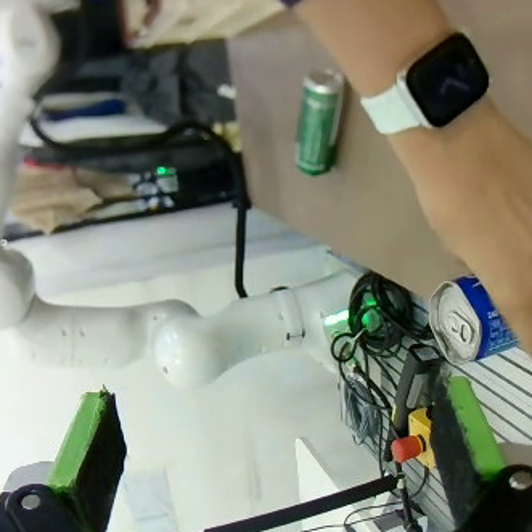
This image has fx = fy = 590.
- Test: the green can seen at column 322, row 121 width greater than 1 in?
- Yep.
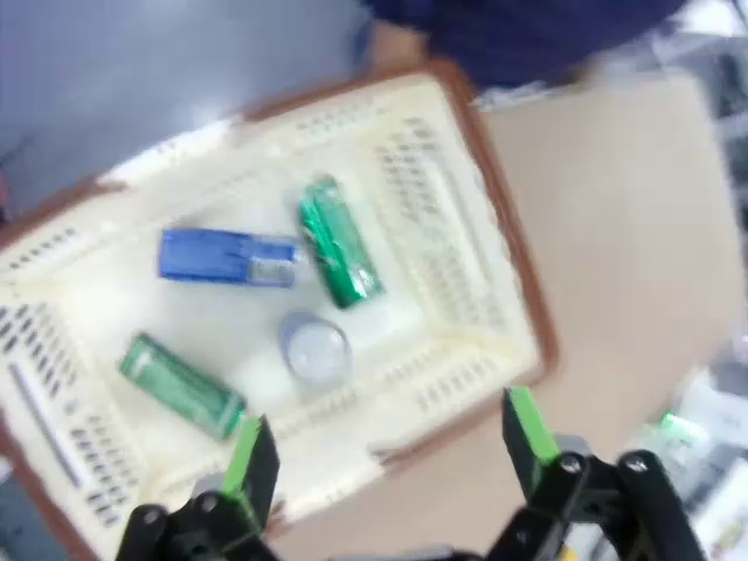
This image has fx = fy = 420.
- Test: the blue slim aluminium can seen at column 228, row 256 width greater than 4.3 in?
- Nope.
